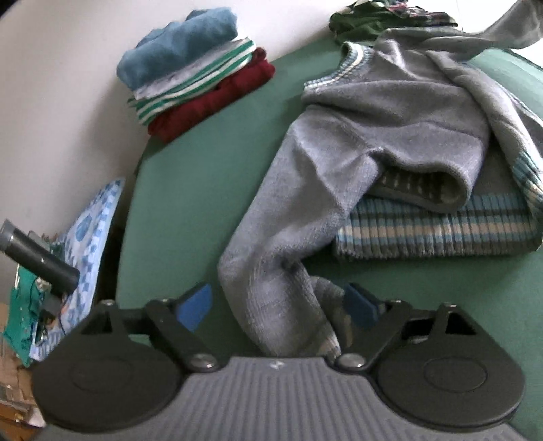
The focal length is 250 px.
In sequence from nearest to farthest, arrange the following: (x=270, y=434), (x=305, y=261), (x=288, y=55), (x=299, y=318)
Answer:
(x=270, y=434), (x=299, y=318), (x=305, y=261), (x=288, y=55)

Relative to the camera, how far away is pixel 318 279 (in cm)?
17.5

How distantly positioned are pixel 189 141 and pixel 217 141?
0.280 feet

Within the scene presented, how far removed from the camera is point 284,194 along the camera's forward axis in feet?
0.767

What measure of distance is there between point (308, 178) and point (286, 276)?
9.8 cm

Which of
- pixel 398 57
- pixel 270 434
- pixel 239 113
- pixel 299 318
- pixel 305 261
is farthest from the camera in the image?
pixel 239 113

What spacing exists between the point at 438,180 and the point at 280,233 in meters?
0.134

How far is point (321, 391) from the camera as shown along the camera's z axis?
0.048m

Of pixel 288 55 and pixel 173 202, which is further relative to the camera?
pixel 288 55

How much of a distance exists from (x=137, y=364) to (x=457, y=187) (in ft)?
0.675

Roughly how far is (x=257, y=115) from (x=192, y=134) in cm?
14.6

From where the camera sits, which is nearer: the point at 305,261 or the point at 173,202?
the point at 305,261

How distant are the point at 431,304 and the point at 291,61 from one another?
0.538 metres

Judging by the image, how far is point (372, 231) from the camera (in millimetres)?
177

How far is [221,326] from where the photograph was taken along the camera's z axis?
0.623 ft

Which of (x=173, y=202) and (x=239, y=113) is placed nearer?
(x=173, y=202)

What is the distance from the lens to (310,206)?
8.03 inches

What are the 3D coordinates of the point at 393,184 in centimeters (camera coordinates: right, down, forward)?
(8.9, -3.3, 18.3)

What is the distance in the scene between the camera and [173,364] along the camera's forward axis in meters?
0.055

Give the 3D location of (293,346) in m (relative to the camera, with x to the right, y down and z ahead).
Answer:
(0.009, 0.080, 0.155)

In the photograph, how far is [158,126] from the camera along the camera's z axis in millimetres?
441

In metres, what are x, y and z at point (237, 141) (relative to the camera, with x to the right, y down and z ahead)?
(-0.060, -0.121, 0.345)

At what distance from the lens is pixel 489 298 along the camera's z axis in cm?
11.4
